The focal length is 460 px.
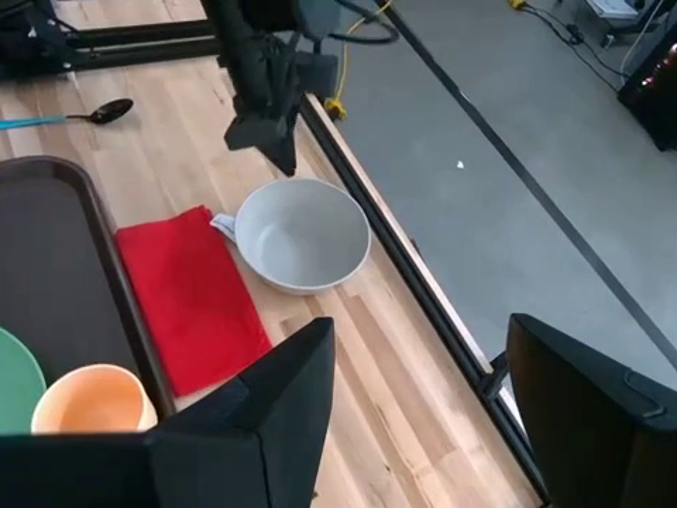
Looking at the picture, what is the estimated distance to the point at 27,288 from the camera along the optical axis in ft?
1.82

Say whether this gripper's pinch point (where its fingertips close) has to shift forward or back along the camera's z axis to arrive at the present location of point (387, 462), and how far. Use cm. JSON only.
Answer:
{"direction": "forward", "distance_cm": 40.5}

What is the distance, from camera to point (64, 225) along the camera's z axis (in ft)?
1.98

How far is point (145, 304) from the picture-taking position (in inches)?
22.16

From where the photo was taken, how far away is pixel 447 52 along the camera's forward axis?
2556 mm

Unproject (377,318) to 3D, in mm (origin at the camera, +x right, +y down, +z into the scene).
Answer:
(53, 85, 608)

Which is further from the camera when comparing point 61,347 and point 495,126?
point 495,126

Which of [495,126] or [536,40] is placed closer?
[495,126]

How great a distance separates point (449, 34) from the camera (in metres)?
2.66

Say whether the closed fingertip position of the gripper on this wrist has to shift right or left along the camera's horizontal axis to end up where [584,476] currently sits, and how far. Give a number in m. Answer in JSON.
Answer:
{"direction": "right", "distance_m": 0.019}

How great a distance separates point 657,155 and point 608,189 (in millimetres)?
547

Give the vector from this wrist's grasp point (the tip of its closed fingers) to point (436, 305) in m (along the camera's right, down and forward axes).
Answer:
(0.116, 0.052, 0.513)

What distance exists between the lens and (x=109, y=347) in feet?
1.74

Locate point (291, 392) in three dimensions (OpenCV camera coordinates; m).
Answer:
(-0.007, 0.021, 0.070)

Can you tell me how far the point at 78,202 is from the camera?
62.5cm

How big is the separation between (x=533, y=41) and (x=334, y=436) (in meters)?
3.04

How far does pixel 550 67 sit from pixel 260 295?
278.1 cm

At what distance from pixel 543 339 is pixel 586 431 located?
0.067 feet

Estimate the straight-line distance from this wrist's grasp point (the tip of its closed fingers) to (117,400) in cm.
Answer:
43.1

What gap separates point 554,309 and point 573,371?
6.046 feet

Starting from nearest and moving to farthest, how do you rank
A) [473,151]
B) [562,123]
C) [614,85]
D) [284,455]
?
[284,455] < [473,151] < [562,123] < [614,85]

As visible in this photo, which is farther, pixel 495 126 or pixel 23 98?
pixel 495 126

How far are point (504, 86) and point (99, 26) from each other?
2.20 m

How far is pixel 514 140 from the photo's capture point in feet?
7.35

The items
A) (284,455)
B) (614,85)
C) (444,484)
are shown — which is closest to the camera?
(284,455)

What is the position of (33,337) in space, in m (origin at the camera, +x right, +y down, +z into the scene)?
(-0.330, 0.091, 0.525)

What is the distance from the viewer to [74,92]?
0.73m
